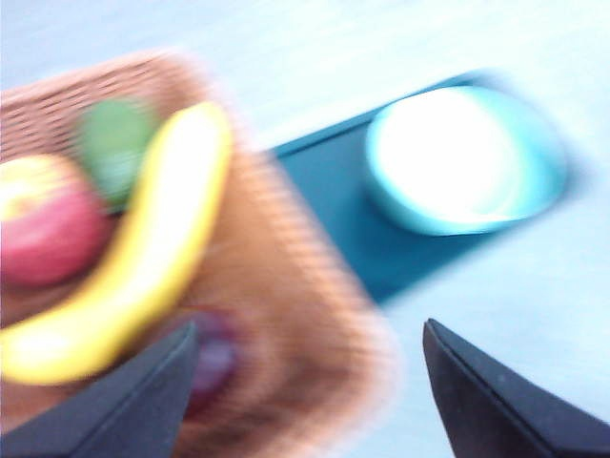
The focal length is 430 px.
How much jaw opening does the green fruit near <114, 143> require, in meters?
About 0.045 meters.
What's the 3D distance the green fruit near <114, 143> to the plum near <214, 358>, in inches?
About 6.0 inches.
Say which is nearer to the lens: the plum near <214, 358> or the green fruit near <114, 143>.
The plum.
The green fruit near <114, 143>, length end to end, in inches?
About 2.5 inches.
